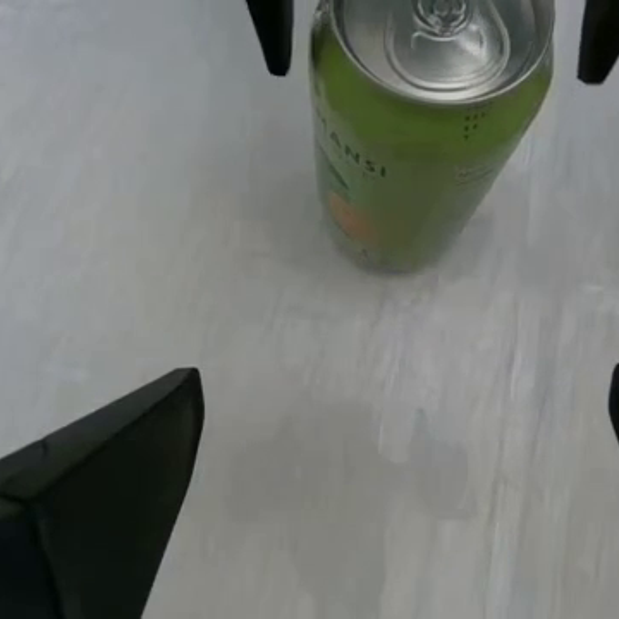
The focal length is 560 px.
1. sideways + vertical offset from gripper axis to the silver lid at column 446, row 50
right 1.1 cm, then up 6.7 cm
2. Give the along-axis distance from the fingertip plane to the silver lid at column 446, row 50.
5.2 cm
